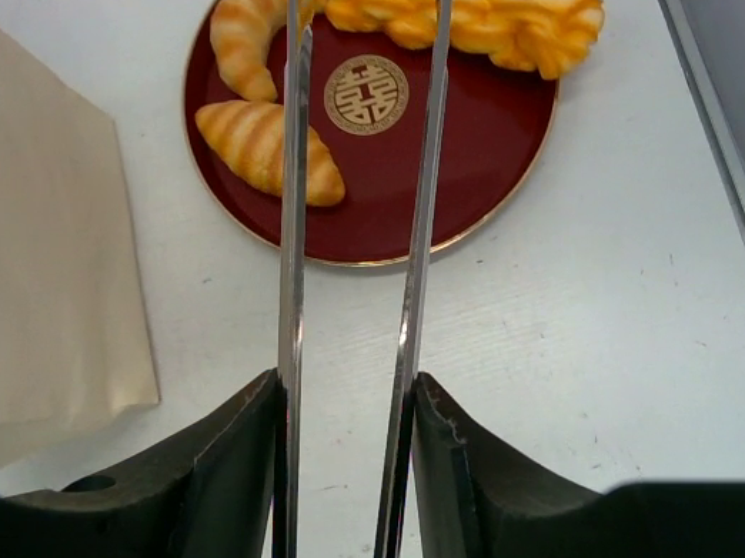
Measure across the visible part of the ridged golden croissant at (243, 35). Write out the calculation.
Real size ≈ 5.0 cm
Endpoints: (210, 33), (272, 37)
Size in pixels = √((272 − 210)² + (37 − 33)²) = 62 px
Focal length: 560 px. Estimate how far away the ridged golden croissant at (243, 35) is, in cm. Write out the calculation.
Distance from the camera = focal length × real size / size in pixels = 560 × 5.0 / 62 = 45.2 cm
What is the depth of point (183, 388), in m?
0.457
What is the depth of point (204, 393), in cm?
45.4
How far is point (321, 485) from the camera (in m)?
0.432
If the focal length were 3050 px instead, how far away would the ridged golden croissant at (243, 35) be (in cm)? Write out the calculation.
Distance from the camera = focal length × real size / size in pixels = 3050 × 5.0 / 62 = 246.0 cm
